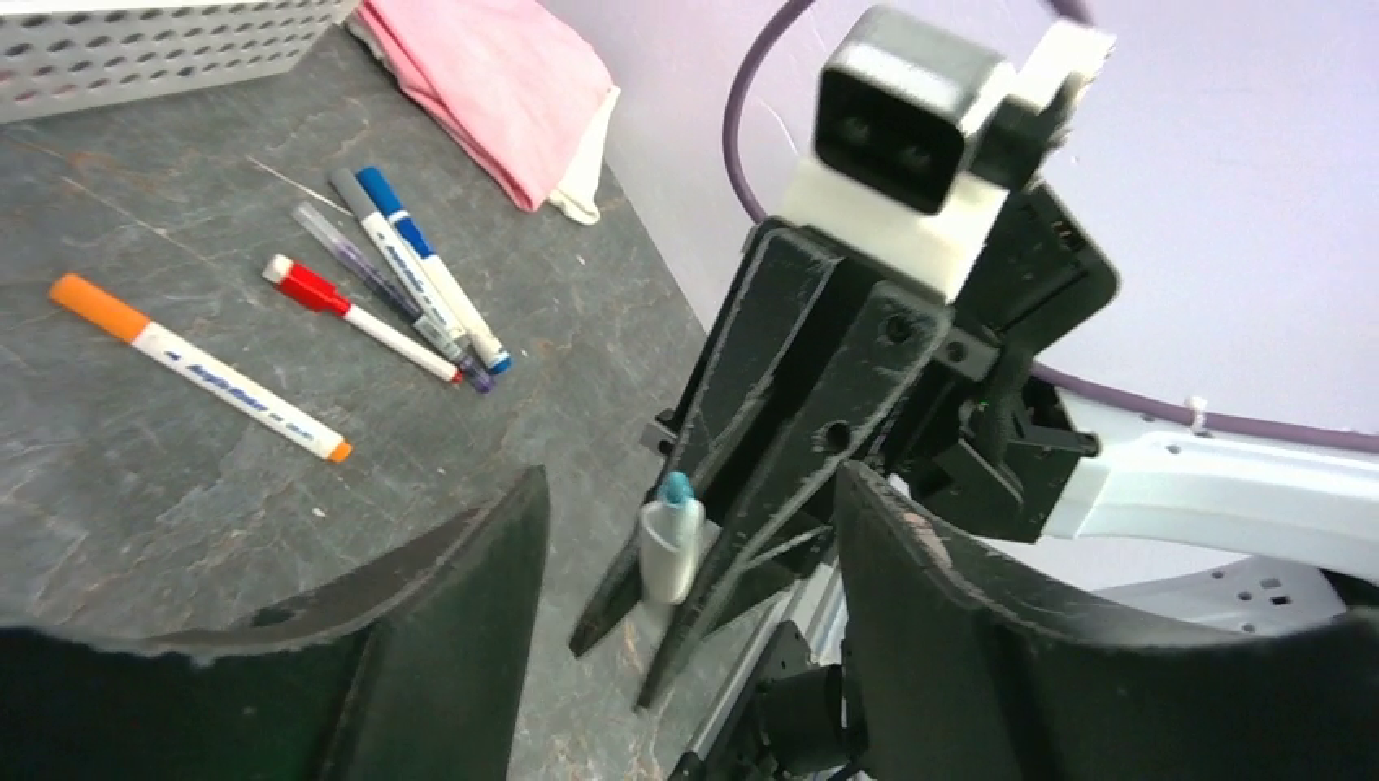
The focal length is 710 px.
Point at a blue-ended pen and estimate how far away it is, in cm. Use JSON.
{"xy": [376, 186], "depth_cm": 41.2}
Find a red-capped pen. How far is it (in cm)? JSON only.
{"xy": [290, 275], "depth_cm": 33.9}
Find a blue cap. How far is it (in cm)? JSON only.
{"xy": [677, 492], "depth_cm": 17.3}
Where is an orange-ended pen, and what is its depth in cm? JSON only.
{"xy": [122, 321], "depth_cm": 27.1}
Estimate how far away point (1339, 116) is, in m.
0.530
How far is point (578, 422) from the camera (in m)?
0.487
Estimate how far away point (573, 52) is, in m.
0.641
